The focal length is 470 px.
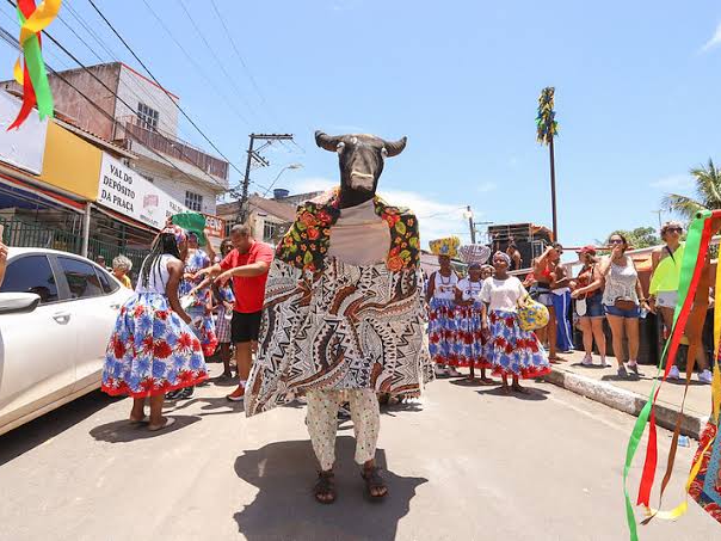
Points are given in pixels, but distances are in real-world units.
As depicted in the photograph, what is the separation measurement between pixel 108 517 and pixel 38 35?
2486 millimetres

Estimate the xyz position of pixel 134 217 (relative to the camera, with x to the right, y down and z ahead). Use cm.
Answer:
(-682, -158, 1400)

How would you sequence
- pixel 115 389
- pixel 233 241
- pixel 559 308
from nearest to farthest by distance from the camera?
pixel 115 389, pixel 233 241, pixel 559 308

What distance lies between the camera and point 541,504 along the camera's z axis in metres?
2.71

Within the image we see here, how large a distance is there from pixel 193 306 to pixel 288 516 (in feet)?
14.1

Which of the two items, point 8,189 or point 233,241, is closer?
point 233,241

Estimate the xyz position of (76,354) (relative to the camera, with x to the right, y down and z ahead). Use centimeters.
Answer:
(-245, 72, 400)

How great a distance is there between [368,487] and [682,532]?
1.64m

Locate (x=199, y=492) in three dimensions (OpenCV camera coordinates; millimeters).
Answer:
(-937, 1295, 2722)

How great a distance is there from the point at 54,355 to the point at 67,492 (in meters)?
1.33

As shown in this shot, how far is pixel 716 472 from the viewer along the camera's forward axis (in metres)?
1.60

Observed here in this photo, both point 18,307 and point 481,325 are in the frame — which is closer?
point 18,307

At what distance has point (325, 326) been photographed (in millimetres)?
2764

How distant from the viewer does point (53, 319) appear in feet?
12.2

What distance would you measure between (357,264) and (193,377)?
2.09 m

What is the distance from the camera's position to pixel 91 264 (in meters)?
4.86

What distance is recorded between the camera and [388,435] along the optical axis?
387 centimetres

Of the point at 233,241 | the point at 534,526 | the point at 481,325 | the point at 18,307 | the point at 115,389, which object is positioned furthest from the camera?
the point at 481,325

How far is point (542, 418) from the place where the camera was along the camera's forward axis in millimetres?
4678

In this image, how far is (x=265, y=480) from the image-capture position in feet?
9.52

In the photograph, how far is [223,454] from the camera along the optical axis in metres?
3.35

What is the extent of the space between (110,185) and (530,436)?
12352mm

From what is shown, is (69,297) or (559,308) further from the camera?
(559,308)
